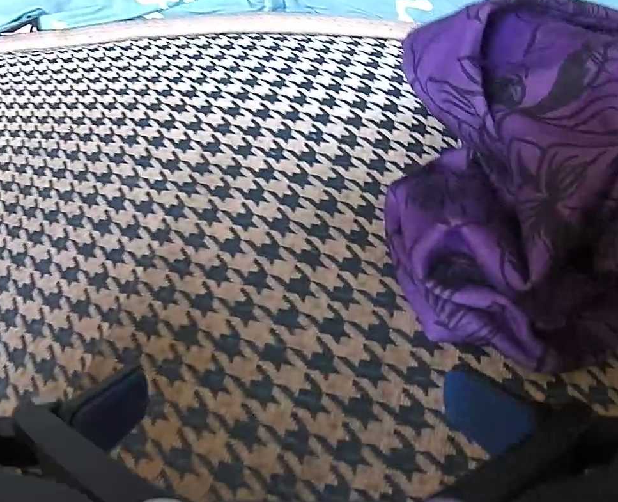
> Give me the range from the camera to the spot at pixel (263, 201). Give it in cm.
30.8 cm.
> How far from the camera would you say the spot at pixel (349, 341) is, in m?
0.238 m.
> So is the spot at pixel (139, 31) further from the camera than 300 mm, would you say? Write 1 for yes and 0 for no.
1
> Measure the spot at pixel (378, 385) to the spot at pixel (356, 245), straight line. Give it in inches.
3.6 in.
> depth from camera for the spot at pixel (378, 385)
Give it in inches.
8.7 in.
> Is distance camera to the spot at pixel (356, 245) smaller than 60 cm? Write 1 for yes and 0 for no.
1
